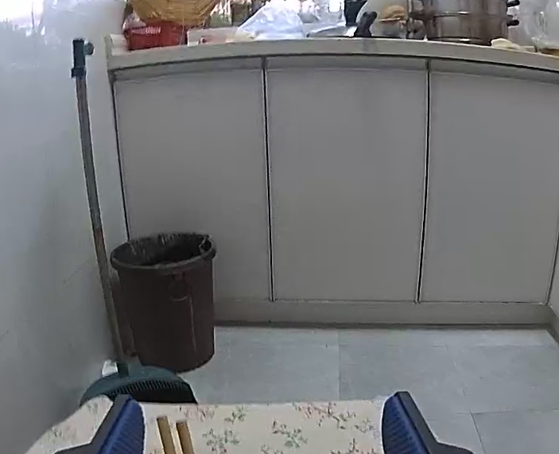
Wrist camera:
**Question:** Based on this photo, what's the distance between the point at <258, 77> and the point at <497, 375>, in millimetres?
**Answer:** Around 962 mm.

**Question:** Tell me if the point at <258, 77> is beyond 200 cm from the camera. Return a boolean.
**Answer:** false

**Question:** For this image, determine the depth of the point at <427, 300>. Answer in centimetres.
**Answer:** It's roughly 132.5 cm from the lens.

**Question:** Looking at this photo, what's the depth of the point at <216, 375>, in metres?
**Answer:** The camera is 1.169 m from the point at <216, 375>.

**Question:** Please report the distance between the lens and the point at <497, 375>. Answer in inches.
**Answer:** About 43.9 in.

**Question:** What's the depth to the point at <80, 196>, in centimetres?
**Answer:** It's 107.1 cm away.

